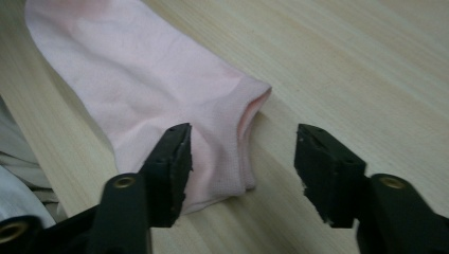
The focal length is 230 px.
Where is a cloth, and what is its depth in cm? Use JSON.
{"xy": [150, 83], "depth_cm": 14.4}
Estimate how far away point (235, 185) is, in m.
0.117
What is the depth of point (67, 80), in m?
0.142
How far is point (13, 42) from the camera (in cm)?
18.6
